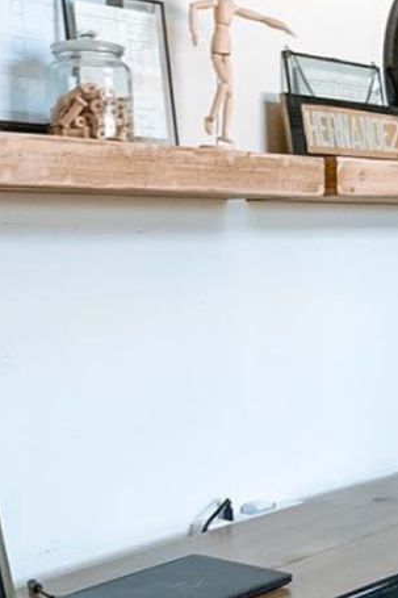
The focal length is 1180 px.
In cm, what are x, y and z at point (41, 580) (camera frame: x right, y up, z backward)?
(-28, -50, -208)

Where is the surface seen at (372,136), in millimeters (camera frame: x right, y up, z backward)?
(381, 357, -2613)

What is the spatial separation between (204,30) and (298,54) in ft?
0.99

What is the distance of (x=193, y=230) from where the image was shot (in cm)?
239

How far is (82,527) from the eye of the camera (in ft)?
7.11

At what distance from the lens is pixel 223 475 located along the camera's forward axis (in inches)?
97.2

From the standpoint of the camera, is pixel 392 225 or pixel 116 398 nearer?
pixel 116 398

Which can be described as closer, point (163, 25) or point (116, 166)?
point (116, 166)

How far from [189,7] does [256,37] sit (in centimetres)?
25

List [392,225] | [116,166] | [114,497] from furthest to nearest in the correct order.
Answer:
[392,225]
[114,497]
[116,166]

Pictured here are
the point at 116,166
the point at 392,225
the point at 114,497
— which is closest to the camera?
the point at 116,166

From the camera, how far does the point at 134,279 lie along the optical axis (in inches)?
89.4

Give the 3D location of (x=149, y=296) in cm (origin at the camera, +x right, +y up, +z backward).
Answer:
(-10, 0, -230)

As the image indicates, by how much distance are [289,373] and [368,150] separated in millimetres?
518

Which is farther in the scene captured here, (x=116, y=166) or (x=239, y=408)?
(x=239, y=408)

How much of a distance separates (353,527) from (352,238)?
2.43 feet

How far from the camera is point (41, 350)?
82.3 inches

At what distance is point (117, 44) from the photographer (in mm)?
2115

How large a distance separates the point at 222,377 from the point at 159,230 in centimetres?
35

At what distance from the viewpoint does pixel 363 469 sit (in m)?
2.84

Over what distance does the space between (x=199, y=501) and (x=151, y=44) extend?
0.91 metres

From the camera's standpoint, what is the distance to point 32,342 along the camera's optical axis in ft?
6.81

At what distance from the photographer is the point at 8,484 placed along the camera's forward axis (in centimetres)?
203
